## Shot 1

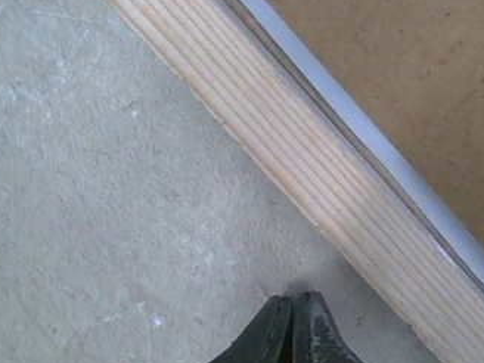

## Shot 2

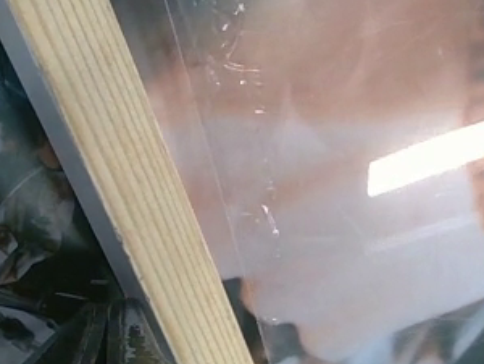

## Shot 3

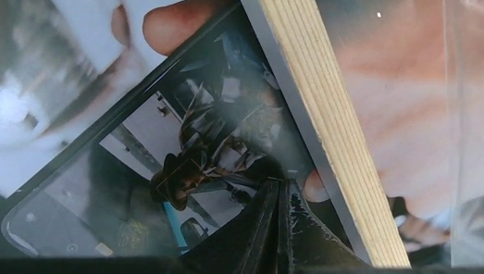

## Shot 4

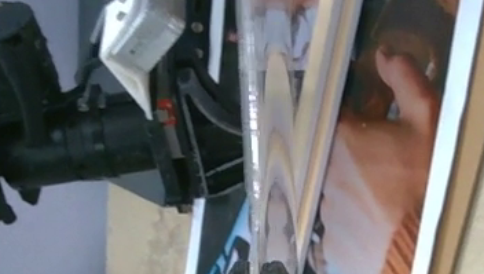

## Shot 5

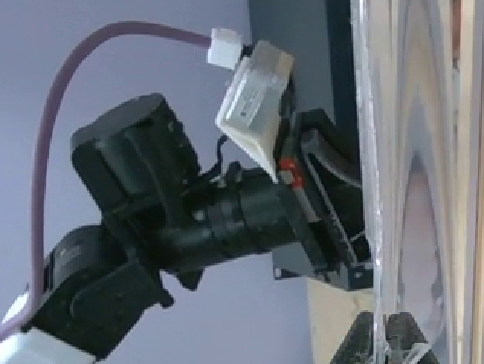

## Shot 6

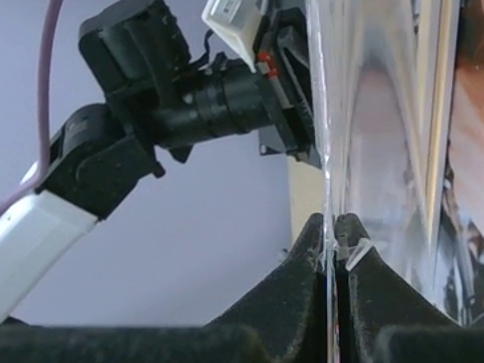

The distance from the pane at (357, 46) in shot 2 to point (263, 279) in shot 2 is 6.0 cm.
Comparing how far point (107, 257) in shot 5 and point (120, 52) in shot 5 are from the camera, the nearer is point (107, 257) in shot 5.
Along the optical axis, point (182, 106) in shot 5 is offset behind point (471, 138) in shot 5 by 48.5 cm.
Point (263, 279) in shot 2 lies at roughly 17.5 cm from the camera.
